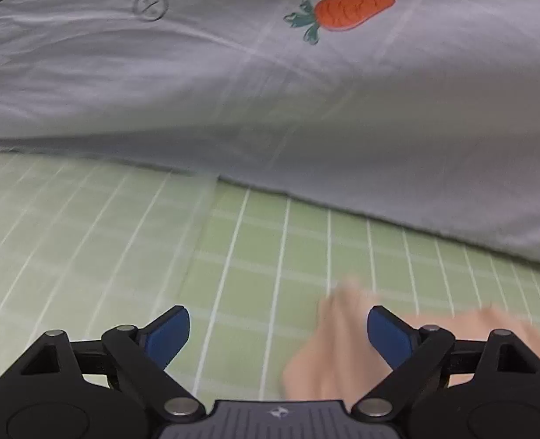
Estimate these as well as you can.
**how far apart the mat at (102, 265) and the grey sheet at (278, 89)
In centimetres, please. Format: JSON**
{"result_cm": 17.8}

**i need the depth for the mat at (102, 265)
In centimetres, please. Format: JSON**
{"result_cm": 21.1}

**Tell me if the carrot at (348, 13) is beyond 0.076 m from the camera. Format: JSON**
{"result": true}

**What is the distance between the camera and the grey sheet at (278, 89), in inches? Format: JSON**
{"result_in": 8.7}

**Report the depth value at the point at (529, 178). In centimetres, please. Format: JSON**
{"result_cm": 24.4}

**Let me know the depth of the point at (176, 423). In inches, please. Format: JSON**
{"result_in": 2.1}

